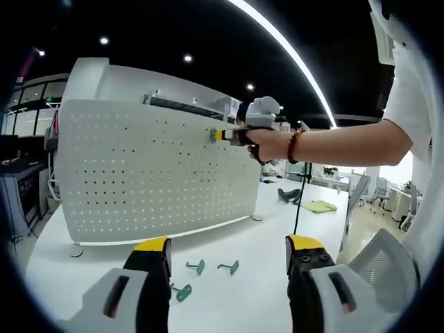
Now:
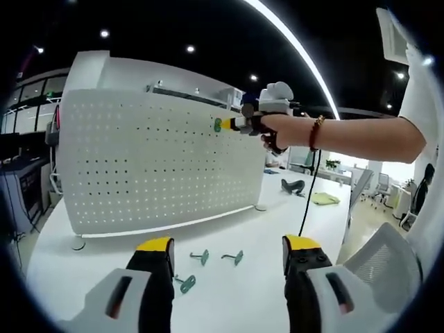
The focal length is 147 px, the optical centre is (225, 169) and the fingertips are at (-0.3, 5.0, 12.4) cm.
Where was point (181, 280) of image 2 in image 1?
[177, 289]
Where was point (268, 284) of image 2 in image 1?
[266, 291]
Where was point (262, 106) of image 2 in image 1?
[248, 120]
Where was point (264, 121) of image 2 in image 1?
[249, 135]
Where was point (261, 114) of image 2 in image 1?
[247, 128]
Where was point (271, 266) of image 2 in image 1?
[269, 274]
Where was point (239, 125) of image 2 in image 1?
[228, 138]
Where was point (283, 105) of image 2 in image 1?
[268, 119]
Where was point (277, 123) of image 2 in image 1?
[259, 137]
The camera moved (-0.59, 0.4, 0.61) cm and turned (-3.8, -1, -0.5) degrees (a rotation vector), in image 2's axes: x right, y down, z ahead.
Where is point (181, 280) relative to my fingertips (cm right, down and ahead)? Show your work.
Match in image 1: (177, 289)
Lens distortion: too large to triangulate
Depth ≈ 21.4 cm
Right of the camera ≈ -8.5 cm
Down from the camera ≈ 21.3 cm
Offset = (right, down, depth) - fingertips = (-8.5, 21.3, 21.4) - (-0.3, 5.0, 12.4) = (-8.2, 16.3, 9.0) cm
Is that point where the fingertips would close? no
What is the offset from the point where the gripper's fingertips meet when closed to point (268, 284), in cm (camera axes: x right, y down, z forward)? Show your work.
Match in image 1: (266, 291)
Lens distortion: too large to triangulate
Depth ≈ 22.2 cm
Right of the camera ≈ 8.7 cm
Down from the camera ≈ 23.5 cm
Offset = (right, down, depth) - fingertips = (8.7, 23.5, 22.2) - (-0.3, 5.0, 12.4) = (9.0, 18.5, 9.8) cm
Is that point where the fingertips would close? no
